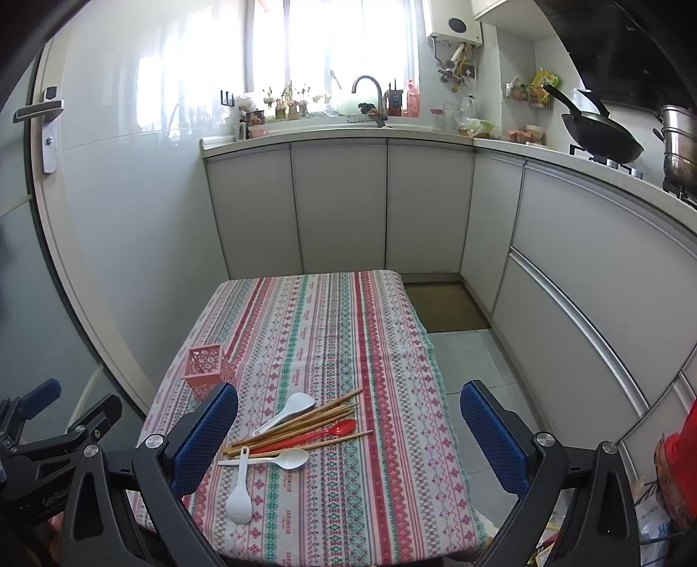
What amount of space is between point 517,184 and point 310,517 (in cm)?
105.5

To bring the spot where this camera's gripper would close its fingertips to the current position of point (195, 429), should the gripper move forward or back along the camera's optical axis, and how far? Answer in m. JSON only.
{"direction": "back", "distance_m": 0.052}

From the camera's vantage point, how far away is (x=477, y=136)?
3.497 feet

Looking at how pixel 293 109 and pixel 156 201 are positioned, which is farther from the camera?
pixel 293 109

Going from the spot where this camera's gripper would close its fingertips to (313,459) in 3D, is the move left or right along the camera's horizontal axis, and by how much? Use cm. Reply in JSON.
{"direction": "left", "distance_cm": 6.0}

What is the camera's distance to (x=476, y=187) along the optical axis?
102.7cm

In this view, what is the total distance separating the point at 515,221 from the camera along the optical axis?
783 millimetres

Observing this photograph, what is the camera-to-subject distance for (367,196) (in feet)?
3.629

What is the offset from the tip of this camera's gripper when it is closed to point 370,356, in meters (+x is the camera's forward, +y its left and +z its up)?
(0.436, -0.043, -0.070)

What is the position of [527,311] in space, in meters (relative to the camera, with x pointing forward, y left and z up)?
(0.764, -0.598, -0.015)

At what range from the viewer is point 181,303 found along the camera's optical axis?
2.834 feet

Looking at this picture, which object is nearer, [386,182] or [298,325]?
[298,325]

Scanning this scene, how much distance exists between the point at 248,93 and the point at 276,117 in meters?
0.267

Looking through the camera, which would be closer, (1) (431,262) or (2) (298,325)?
(2) (298,325)

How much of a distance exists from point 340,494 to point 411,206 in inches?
44.33

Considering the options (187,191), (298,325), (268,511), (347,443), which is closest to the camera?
(268,511)

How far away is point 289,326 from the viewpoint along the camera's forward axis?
2.181ft

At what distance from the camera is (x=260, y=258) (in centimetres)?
126.5

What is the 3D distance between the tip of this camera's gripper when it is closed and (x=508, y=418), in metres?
0.075

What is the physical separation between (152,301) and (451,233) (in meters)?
1.287

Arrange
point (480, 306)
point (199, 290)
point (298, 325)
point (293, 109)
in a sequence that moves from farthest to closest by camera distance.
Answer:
point (293, 109) → point (480, 306) → point (199, 290) → point (298, 325)

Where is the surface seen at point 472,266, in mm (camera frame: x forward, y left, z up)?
(1185, -588, 191)

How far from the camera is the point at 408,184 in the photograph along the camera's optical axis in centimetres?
107.4

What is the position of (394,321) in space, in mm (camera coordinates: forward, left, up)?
(666, -110, -36)

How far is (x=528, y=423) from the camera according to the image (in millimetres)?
699

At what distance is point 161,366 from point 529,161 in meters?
1.376

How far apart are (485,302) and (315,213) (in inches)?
33.62
